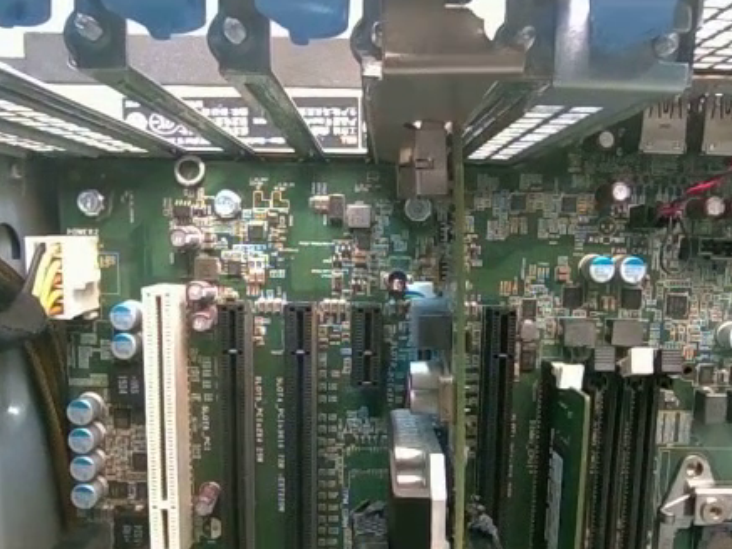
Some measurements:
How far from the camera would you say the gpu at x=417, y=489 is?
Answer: The distance from the camera to the gpu at x=417, y=489 is 12.7 cm.
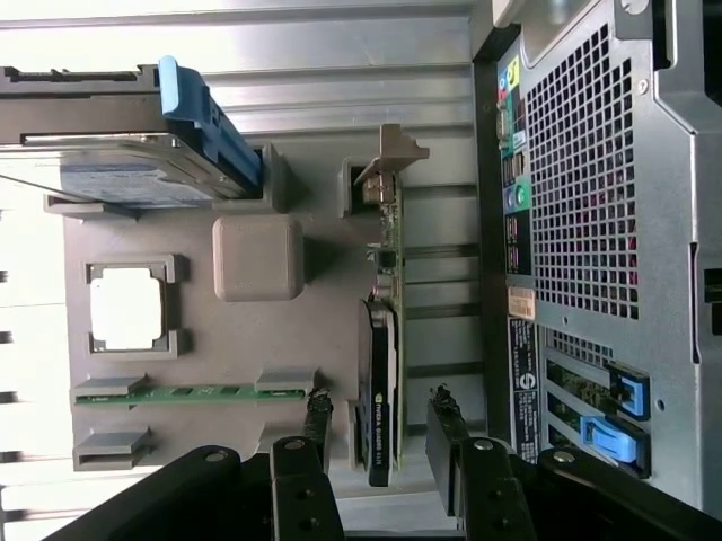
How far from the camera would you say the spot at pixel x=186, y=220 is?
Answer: The distance from the camera to the spot at pixel x=186, y=220 is 28.4 cm.
